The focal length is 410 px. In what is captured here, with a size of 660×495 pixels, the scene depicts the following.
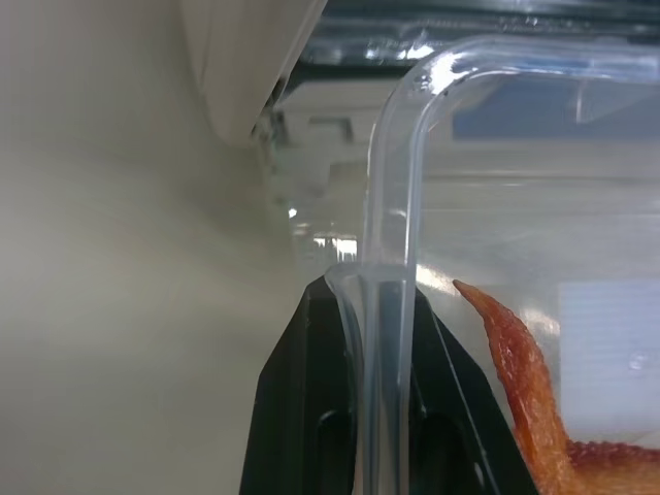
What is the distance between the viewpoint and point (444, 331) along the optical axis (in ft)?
0.238

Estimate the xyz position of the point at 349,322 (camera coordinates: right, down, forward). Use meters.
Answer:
(0.003, 0.013, 0.072)

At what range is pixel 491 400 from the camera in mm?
64

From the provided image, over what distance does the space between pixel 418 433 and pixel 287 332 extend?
0.027 meters

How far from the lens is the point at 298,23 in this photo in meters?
0.076

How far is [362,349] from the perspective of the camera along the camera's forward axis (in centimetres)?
7.1

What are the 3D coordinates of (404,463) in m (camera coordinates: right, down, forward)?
(0.012, 0.034, 0.064)

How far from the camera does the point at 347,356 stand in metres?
0.066

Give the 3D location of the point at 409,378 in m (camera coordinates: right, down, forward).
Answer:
(0.013, 0.021, 0.065)

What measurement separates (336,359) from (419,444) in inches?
0.71

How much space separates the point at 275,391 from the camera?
0.063 m

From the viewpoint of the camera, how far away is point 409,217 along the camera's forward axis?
0.263 feet

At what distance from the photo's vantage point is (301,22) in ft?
0.249

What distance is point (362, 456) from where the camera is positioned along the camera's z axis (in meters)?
0.068
